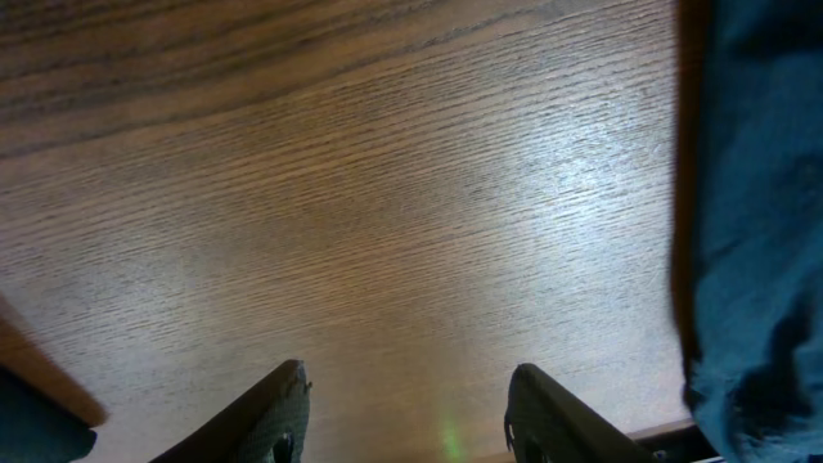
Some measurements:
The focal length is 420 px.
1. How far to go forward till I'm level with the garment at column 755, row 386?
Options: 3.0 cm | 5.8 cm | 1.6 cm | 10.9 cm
10.9 cm
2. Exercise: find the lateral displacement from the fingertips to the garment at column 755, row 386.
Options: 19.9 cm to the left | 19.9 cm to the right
19.9 cm to the right
